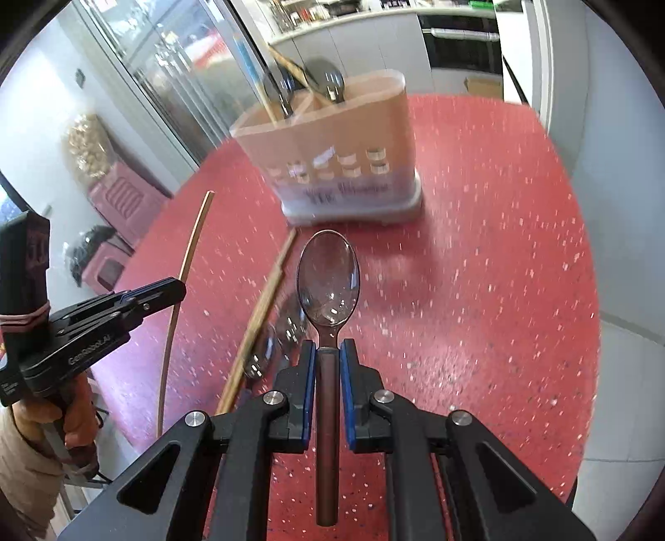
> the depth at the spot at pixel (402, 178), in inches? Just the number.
8.6
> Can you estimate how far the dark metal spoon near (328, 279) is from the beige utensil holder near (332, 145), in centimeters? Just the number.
12.3
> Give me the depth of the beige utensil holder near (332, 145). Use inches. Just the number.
7.5
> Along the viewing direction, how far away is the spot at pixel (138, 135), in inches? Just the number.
32.2
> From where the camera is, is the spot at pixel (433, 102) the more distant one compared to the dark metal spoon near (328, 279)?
Yes
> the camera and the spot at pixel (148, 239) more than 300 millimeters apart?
Yes
